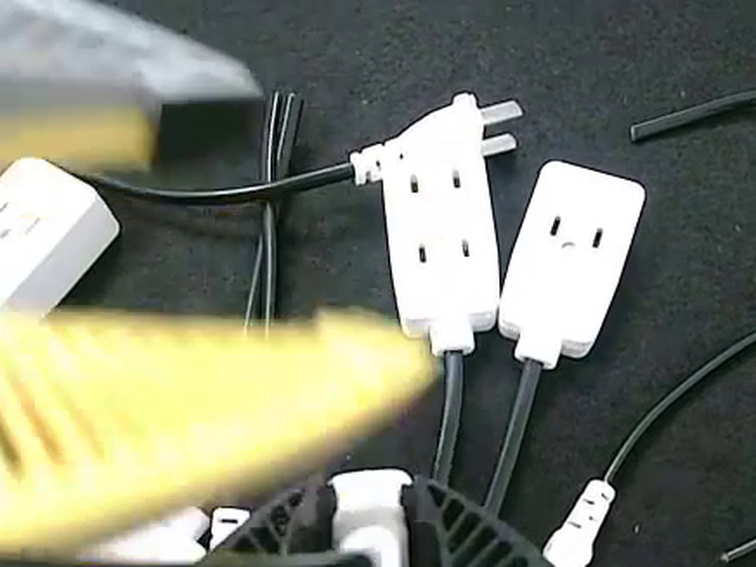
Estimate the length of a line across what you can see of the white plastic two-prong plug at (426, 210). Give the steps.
True size: about 6.7 cm
Edges: (412, 335), (439, 110)
Size in pixels = sqrt((439 - 412)^2 + (335 - 110)^2) = 227 px
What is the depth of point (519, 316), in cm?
21.0
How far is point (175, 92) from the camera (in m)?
0.097
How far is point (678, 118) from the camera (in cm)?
24.4
